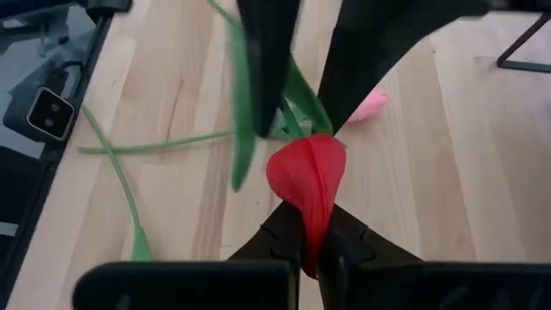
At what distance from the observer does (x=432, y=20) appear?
9.7cm

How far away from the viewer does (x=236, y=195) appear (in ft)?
0.92

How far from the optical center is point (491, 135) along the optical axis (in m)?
0.30

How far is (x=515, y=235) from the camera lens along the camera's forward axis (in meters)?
0.26

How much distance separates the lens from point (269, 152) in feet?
0.97

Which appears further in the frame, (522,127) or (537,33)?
(537,33)

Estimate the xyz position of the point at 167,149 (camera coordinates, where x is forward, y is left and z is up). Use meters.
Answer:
(0.302, 0.119, 0.008)

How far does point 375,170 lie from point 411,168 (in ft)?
0.12

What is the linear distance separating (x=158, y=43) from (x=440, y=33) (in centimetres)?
36.3

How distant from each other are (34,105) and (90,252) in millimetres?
154

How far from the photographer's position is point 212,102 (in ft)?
1.06

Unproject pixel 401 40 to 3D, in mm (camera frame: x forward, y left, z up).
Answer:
(104, -47, 44)

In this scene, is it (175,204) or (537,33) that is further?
(537,33)

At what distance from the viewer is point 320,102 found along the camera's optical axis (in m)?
0.12

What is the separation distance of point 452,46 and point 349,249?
0.38 m

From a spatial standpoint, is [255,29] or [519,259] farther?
[519,259]

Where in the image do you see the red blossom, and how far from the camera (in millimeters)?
(311,186), 85 millimeters

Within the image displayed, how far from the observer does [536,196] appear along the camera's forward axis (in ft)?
0.89
